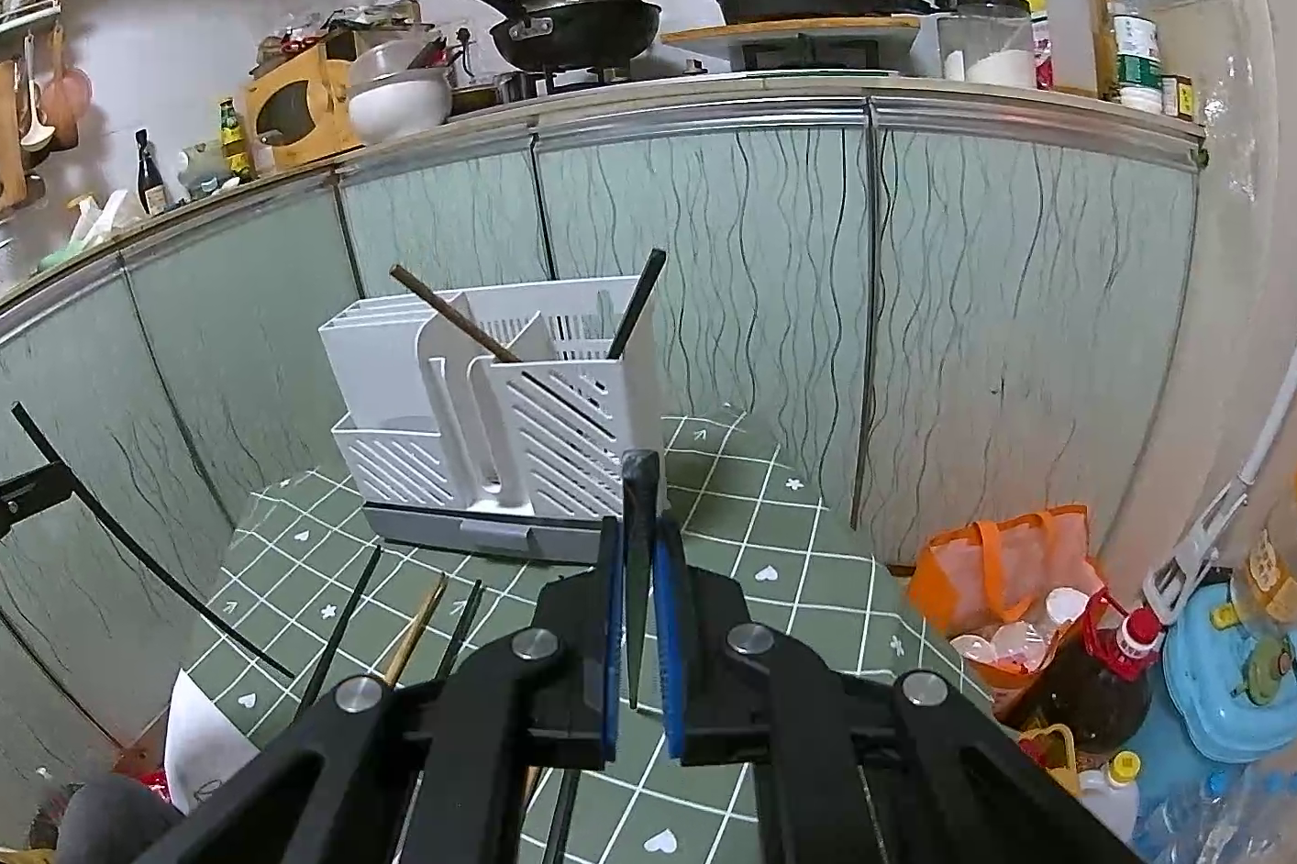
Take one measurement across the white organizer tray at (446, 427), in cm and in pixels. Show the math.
Actual size: about 16.5 cm
Edges: (484, 288), (503, 514)
Size in pixels = sqrt((503 - 484)^2 + (514 - 288)^2) = 227 px
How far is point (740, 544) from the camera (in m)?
0.402
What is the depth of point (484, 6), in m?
1.176
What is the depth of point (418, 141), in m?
0.787
